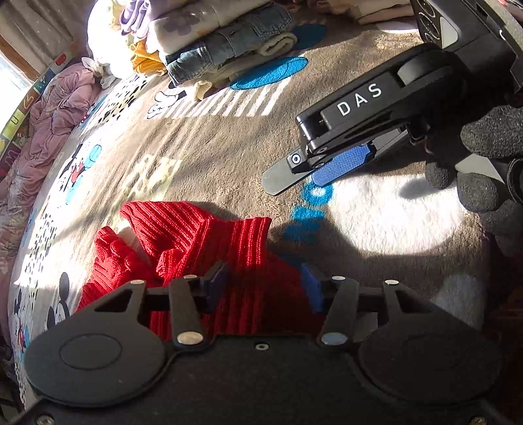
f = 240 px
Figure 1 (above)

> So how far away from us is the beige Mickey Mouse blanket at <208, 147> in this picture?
29.2 centimeters.
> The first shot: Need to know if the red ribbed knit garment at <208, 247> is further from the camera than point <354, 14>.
No.
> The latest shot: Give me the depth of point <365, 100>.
7.5 centimeters.
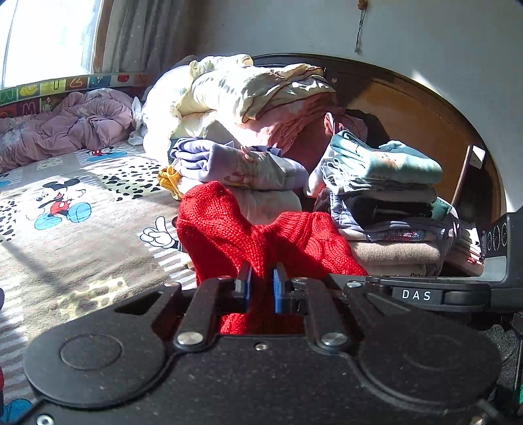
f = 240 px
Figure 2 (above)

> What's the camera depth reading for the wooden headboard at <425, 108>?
75.0 centimeters.
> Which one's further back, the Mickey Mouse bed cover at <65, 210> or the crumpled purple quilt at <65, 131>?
The crumpled purple quilt.
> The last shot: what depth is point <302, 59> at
100.4 centimeters.
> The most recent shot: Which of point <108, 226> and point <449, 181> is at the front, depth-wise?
Point <108, 226>.
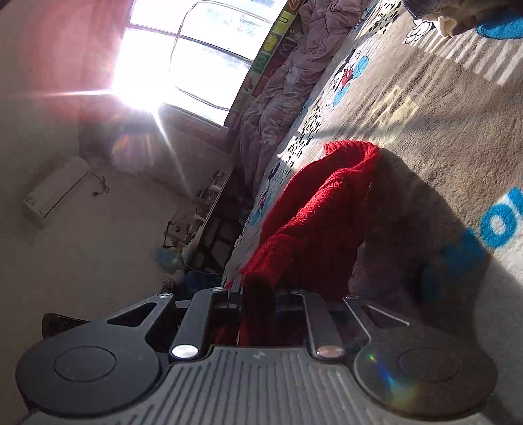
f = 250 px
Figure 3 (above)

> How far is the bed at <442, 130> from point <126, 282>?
200.5 centimeters.
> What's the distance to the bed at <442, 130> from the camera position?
17.9 centimeters.
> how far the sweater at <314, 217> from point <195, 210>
221.2 centimeters.
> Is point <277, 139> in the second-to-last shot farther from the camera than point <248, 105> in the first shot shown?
Yes.
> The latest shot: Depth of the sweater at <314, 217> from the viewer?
14.0 centimeters.
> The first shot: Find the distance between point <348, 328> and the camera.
6.4 centimeters.
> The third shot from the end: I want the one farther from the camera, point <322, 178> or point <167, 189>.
Point <167, 189>.
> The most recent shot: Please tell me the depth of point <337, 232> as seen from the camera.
14.9 centimeters.
